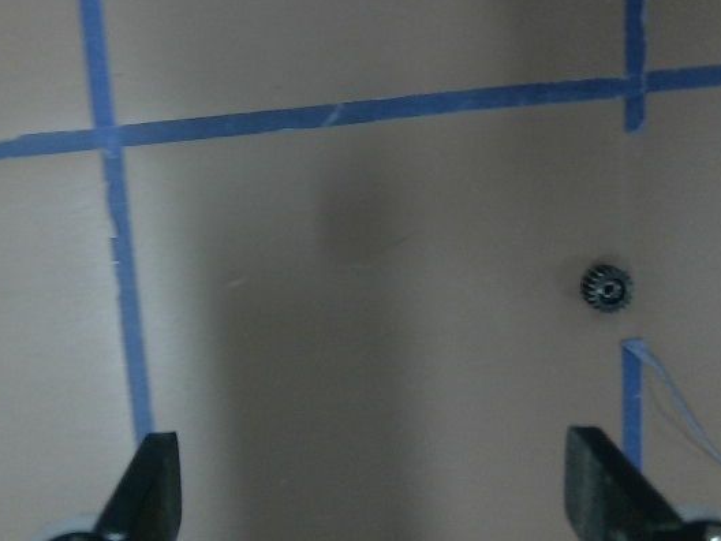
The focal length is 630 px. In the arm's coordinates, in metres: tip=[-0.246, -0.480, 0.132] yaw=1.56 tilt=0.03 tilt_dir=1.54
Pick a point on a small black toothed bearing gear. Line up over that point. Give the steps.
Small black toothed bearing gear: pixel (605, 287)
Going straight down, the gripper lands at: (338, 300)
Error right in the image ≈ 0.128 m
Error up in the image ≈ 0.003 m
Image right, in the arm's axes = (cos(yaw), sin(yaw)) = (cos(1.56), sin(1.56)) = (0.011, 1.000)
Image up, in the arm's axes = (-sin(yaw), cos(yaw)) = (-1.000, 0.011)
Move = error right × image right + error up × image up = 0.128 × (0.011, 1.000) + 0.003 × (-1.000, 0.011) = (-0.002, 0.128) m
New position = tip + move = (-0.246, -0.480) + (-0.002, 0.128) = (-0.248, -0.352) m
Length of the move = √((-0.002)² + 0.128²) = 0.128 m
Lined up before the move (within 0.02 m)? 0.128 ≥ 0.02, so no
